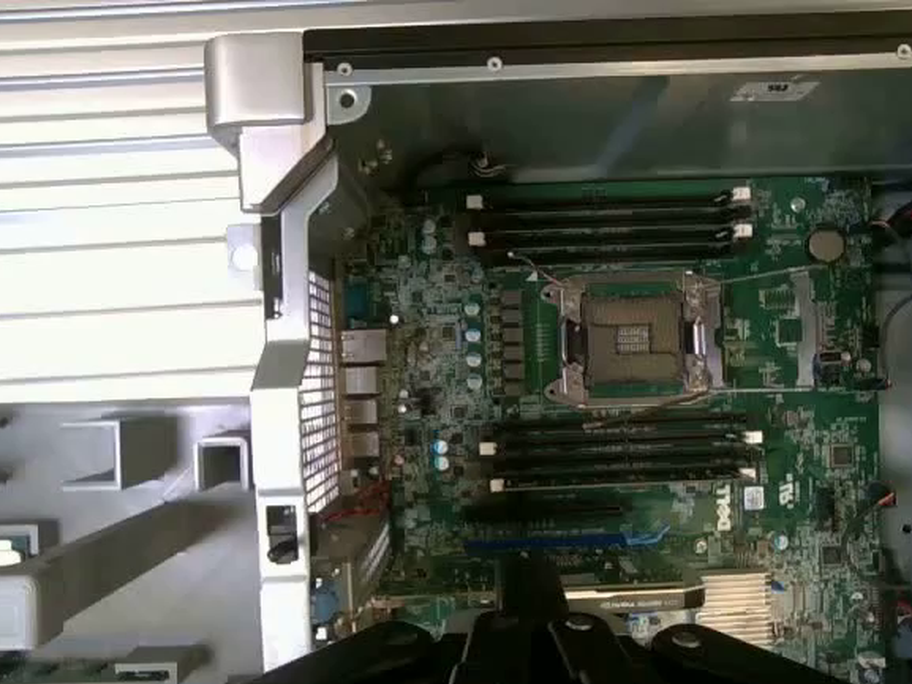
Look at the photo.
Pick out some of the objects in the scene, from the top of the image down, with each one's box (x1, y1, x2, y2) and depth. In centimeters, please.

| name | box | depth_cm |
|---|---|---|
| black cable | [400, 144, 509, 190] | 32.0 |
| black cable | [267, 537, 299, 564] | 20.9 |

